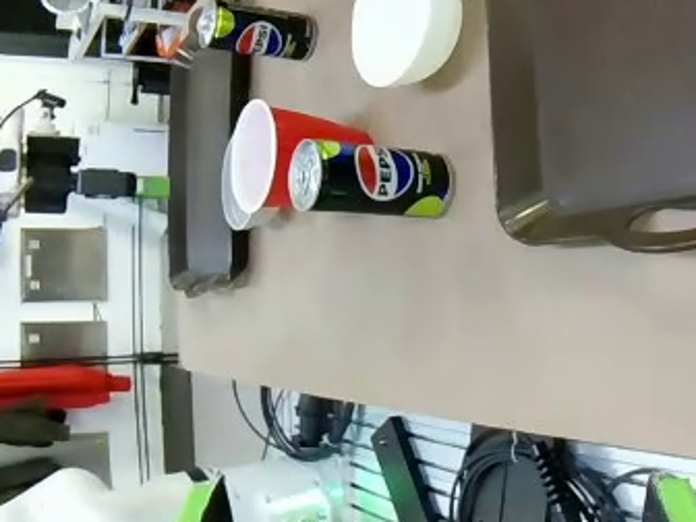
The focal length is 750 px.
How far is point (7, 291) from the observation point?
3795 millimetres

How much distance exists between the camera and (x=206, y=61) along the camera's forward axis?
1.07m

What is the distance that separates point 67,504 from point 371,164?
633 millimetres

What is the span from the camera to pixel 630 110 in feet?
1.35

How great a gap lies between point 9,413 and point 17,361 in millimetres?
285

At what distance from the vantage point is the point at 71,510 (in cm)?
87.5

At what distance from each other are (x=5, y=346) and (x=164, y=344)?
913 millimetres

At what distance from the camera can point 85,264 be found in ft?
13.03

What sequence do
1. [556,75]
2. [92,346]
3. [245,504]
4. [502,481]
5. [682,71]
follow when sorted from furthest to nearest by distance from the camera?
[92,346] → [245,504] → [502,481] → [556,75] → [682,71]

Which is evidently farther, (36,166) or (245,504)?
(245,504)

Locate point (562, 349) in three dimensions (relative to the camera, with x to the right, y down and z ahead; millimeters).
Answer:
(137, 56, 465)

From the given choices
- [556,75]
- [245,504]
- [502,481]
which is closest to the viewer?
[556,75]

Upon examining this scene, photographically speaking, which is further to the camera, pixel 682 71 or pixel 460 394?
pixel 460 394

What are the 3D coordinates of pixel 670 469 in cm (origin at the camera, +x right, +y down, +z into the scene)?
(25.9, 16.9, 55.5)

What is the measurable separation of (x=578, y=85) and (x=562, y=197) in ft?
0.24

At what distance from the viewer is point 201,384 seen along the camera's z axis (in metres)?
3.78

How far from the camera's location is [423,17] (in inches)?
20.38

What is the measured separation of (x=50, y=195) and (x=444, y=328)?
0.47 meters

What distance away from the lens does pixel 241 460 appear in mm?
3321

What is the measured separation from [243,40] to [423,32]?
11.10 inches

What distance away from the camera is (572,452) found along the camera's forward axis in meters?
0.64

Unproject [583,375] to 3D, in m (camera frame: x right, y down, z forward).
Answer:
(0.146, 0.072, 0.448)
